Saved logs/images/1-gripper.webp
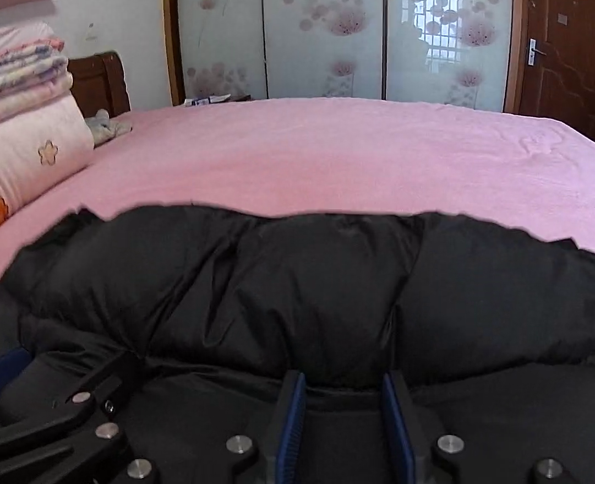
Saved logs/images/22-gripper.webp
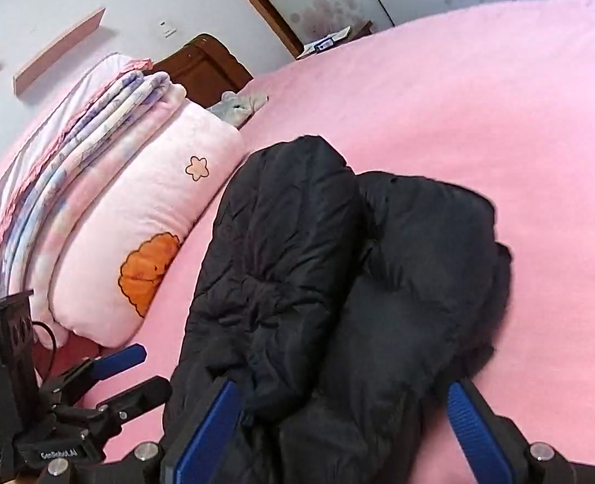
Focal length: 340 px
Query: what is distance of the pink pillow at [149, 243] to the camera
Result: about 0.72m
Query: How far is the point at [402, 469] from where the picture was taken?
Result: about 0.20m
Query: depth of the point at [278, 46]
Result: about 1.97m
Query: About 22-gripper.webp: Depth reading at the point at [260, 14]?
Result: about 1.84m
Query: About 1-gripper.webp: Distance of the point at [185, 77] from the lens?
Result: about 2.03m
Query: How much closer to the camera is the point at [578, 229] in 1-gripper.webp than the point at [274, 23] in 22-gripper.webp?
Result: 1.56m
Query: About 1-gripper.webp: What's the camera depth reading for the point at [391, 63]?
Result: about 1.63m
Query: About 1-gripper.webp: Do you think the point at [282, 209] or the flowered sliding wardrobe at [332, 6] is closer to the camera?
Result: the point at [282, 209]
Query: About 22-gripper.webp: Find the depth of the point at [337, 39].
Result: about 1.50m
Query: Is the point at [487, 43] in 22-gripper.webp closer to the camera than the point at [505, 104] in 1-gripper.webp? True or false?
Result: true
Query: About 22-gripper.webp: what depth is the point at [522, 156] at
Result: about 0.34m
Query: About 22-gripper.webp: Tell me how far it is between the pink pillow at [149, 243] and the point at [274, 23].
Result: about 1.83m
